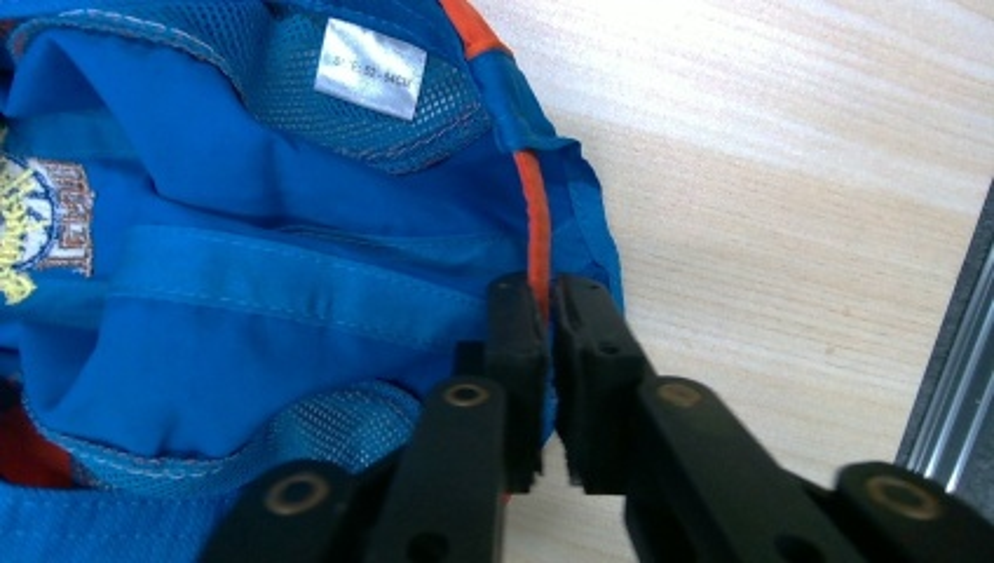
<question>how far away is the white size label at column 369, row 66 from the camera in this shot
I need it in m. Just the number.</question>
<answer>0.114</answer>
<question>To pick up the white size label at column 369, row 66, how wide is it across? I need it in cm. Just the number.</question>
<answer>2.2</answer>
